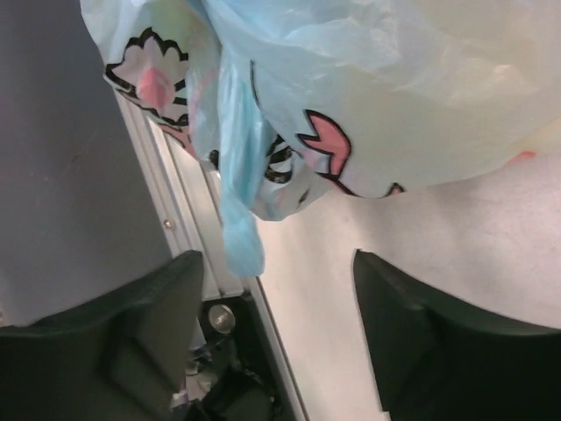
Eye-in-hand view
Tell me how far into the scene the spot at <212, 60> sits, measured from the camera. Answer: approximately 13.7 cm
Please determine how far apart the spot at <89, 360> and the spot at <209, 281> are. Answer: approximately 28.0 cm
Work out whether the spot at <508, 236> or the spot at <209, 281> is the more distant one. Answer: the spot at <209, 281>
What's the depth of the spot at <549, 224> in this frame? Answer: approximately 20.2 cm
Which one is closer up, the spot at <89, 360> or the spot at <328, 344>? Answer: the spot at <89, 360>
